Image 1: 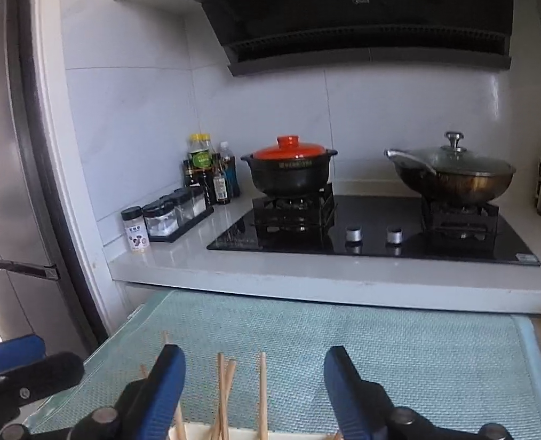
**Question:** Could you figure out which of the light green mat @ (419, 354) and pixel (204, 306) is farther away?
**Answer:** pixel (204, 306)

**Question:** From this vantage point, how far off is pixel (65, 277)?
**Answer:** roughly 29.8 inches

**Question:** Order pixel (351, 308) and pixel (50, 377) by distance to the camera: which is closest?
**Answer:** pixel (50, 377)

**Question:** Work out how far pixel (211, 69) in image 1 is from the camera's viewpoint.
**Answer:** roughly 43.8 inches

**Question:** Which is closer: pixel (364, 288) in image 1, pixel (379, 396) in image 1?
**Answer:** pixel (379, 396) in image 1

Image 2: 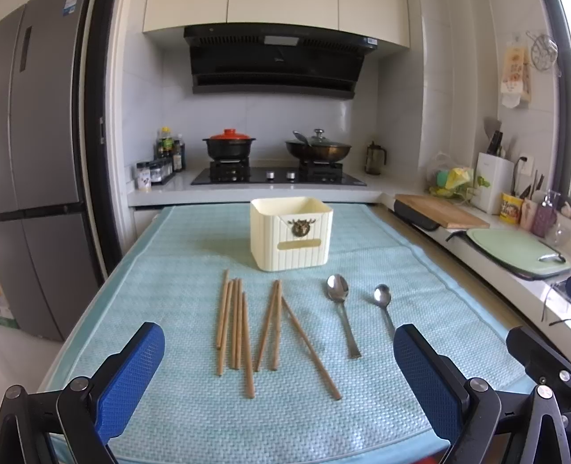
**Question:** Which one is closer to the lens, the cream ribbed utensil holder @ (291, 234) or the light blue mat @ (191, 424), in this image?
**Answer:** the light blue mat

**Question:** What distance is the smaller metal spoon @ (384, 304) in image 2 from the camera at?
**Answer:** roughly 18.6 inches

